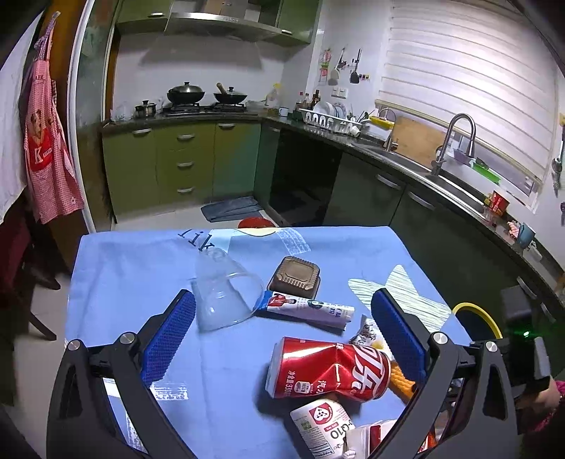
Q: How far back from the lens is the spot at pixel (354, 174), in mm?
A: Its depth is about 1044 mm.
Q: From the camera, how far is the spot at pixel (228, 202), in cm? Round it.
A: 191 cm, roughly.
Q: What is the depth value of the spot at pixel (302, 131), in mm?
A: That's 1284 mm.
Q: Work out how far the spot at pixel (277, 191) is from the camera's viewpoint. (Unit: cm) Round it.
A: It's roughly 167 cm from the lens.
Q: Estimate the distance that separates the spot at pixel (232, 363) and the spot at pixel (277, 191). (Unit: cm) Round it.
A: Close to 153 cm.
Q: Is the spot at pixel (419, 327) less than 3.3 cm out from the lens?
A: No.
